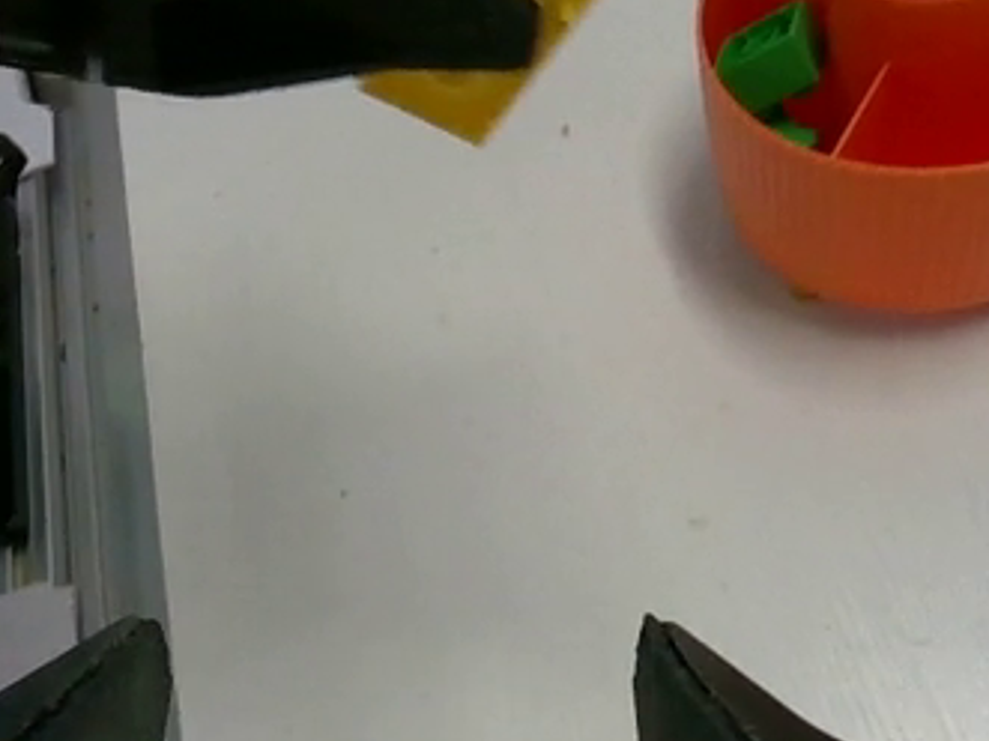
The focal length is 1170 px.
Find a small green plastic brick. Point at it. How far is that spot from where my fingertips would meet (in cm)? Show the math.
Where the fingertips would meet: at (399, 647), depth ≈ 14.9 cm
Small green plastic brick: at (769, 64), depth ≈ 39.0 cm
Forward = object depth − fingertip depth = 39.0 − 14.9 = 24.1 cm
Right of the fingertips ≈ 11.4 cm
Down from the fingertips ≈ -16.8 cm
Distance = √(forward² + right² + down²) = √(24.1² + 11.4² + (-16.8)²) = 31.5 cm
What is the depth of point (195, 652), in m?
0.449
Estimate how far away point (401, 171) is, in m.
0.529
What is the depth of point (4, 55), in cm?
20.5
